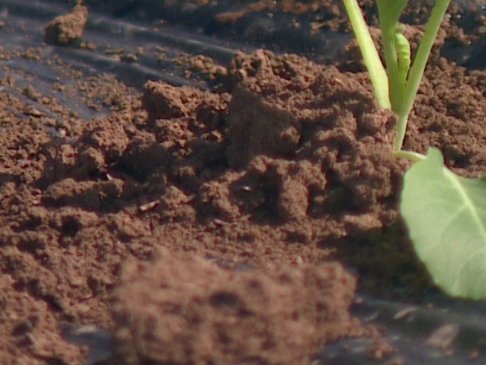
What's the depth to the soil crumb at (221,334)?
226 mm from the camera.
